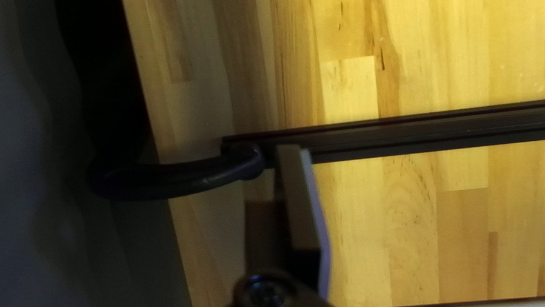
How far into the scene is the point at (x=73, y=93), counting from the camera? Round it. 0.53 m
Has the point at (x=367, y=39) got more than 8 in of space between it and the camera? Yes
